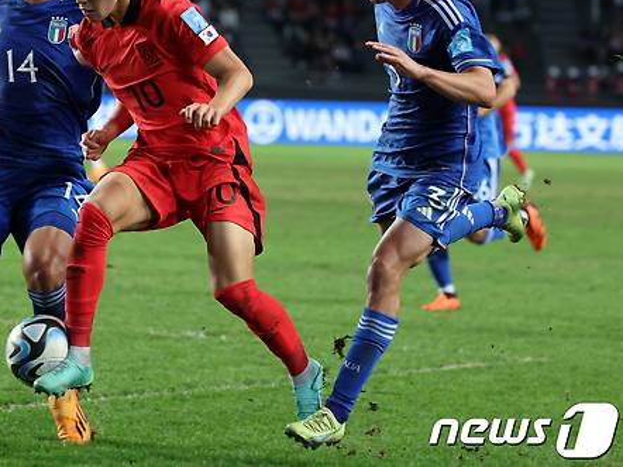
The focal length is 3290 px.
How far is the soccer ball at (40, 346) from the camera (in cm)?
1275.0
